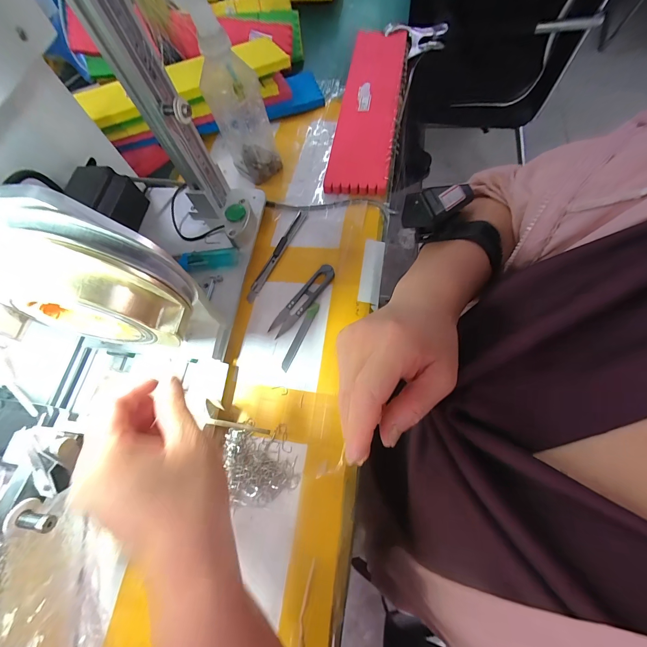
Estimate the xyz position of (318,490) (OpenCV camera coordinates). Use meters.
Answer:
(-0.004, 0.147, 0.276)

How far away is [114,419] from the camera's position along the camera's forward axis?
16.9 cm

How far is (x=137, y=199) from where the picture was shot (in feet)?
1.088

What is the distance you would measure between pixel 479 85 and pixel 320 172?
68.7 centimetres

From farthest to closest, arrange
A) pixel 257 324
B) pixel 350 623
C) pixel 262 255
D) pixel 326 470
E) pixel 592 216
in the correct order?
1. pixel 350 623
2. pixel 262 255
3. pixel 257 324
4. pixel 326 470
5. pixel 592 216

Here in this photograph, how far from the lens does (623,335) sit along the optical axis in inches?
6.58

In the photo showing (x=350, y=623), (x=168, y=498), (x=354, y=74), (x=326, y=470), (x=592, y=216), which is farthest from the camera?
(x=350, y=623)

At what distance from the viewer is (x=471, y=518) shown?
0.637ft

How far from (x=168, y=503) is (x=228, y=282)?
25.1 cm

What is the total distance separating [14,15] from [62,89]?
0.249ft

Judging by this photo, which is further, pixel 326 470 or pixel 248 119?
pixel 248 119

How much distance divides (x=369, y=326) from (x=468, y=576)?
0.529ft

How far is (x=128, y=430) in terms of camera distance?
0.556 ft

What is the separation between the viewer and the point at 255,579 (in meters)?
0.262

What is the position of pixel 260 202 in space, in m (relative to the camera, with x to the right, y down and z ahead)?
(-0.081, -0.156, 0.402)

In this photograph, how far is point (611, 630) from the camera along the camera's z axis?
0.119 m

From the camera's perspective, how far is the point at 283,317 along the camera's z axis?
35.0 centimetres

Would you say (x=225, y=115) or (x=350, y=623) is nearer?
(x=225, y=115)

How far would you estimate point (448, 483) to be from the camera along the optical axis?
0.224m

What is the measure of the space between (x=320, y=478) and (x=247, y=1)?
795 millimetres

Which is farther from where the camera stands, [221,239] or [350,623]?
[350,623]

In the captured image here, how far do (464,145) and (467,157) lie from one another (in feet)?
0.223

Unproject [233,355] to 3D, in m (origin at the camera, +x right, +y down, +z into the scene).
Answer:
(-0.097, 0.035, 0.340)
